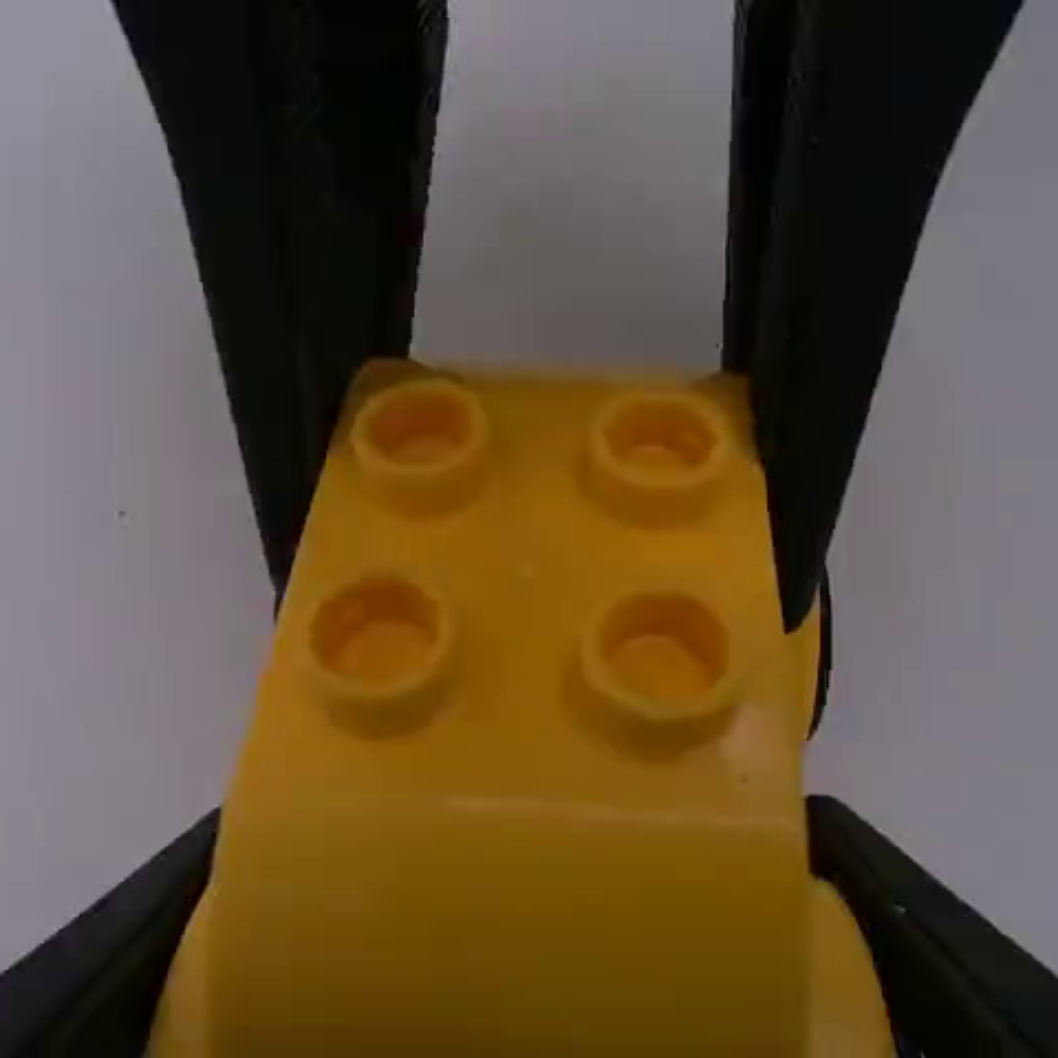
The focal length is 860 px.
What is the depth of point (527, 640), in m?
0.056
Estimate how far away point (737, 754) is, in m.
0.052
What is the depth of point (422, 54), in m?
0.094
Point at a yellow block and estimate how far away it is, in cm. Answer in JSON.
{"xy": [514, 836], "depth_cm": 4.9}
